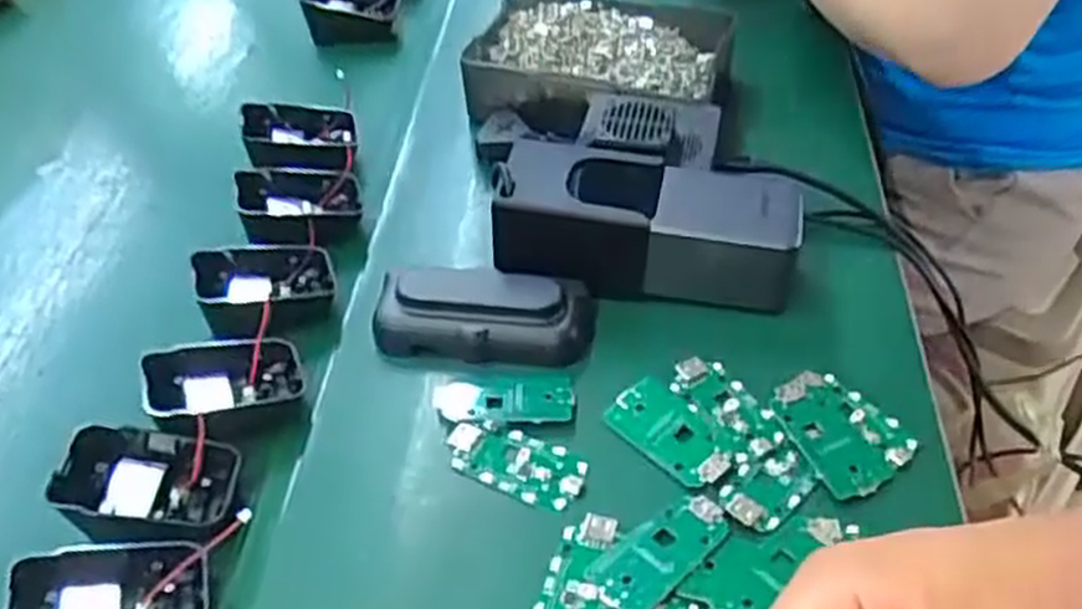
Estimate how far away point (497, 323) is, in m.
0.465
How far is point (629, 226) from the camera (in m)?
0.472
